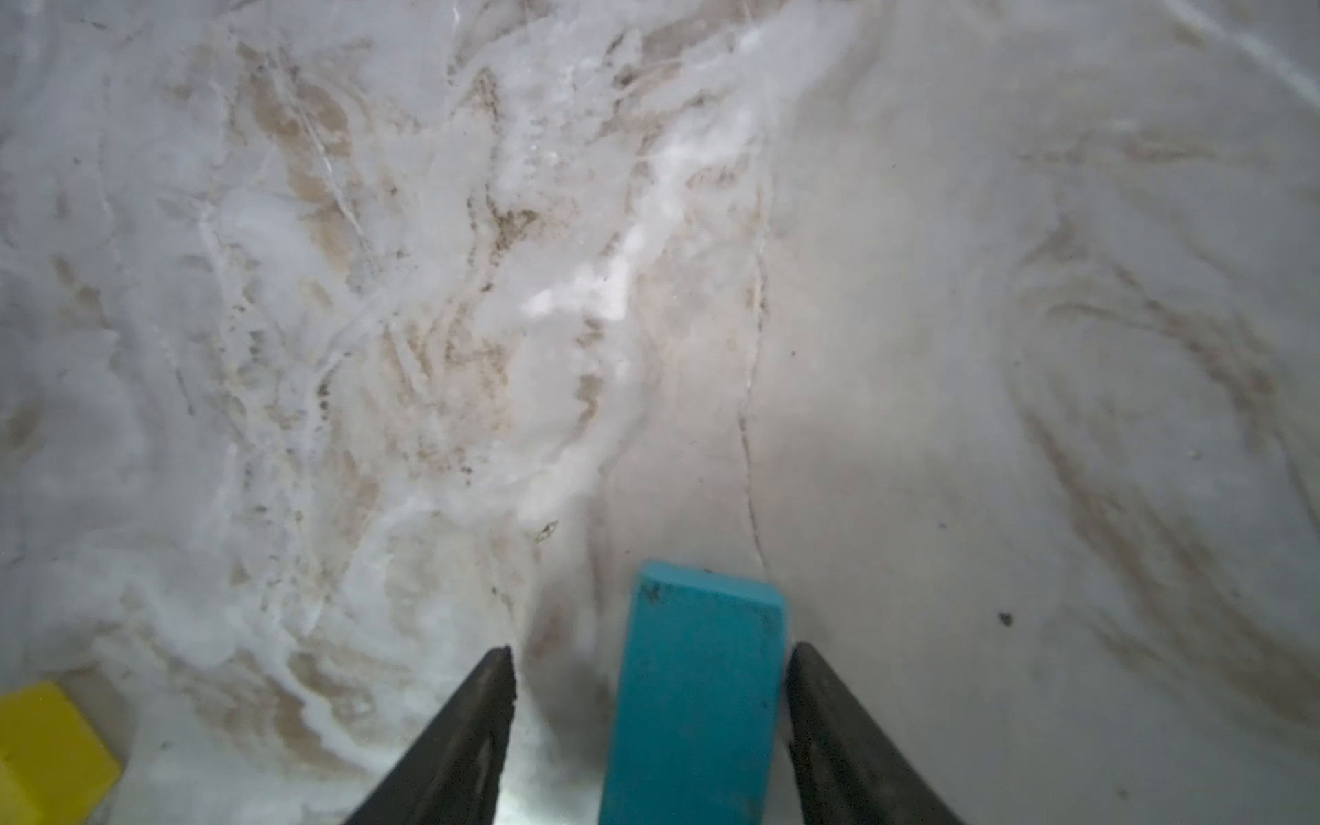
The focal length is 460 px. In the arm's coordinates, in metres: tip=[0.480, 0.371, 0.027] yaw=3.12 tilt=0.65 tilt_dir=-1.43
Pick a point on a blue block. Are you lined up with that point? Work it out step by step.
Blue block: pixel (703, 654)
Going straight down, the gripper lands at: (653, 673)
Offset right in the picture ≈ 0.011 m
Offset up in the picture ≈ 0.007 m
Picture right, in the arm's axes = (cos(yaw), sin(yaw)) = (cos(3.12), sin(3.12)) = (-1.000, 0.022)
Picture up, in the arm's axes = (-sin(yaw), cos(yaw)) = (-0.022, -1.000)
Move = offset right × picture right + offset up × picture up = 0.011 × (-1.000, 0.022) + 0.007 × (-0.022, -1.000) = (-0.011, -0.007) m
Target = tip + move = (0.480, 0.371) + (-0.011, -0.007) = (0.469, 0.364) m
Length of the move = √((-0.011)² + (-0.007)²) = 0.013 m
Lined up (within 0.02 m)? 0.013 < 0.02, so yes
